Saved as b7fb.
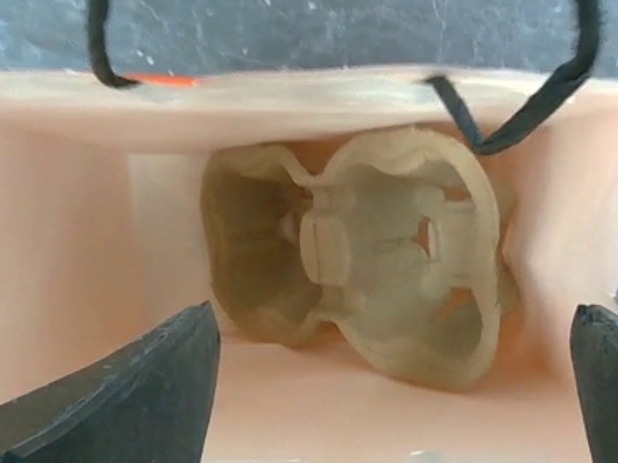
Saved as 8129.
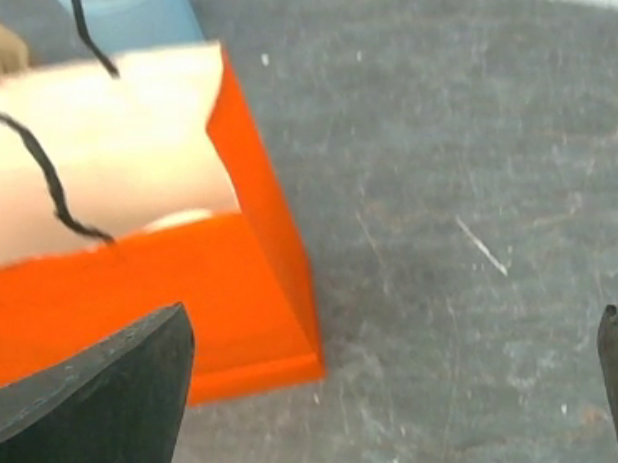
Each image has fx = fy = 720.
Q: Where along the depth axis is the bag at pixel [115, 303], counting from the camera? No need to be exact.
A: 16 inches
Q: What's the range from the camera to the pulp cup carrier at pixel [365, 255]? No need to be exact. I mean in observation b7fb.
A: 13 inches
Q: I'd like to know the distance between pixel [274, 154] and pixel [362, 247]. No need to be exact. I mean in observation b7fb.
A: 3 inches
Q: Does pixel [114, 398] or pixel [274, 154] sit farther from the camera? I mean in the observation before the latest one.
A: pixel [274, 154]
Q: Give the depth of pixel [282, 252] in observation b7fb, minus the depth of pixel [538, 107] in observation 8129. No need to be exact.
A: -10 inches
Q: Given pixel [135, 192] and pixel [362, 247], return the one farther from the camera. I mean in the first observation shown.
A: pixel [135, 192]
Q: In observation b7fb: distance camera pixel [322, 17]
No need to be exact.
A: 17 inches
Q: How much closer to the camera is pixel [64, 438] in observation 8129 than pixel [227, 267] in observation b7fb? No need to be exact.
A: 13 inches
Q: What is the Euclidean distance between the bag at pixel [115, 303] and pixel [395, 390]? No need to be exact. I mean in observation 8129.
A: 10 inches
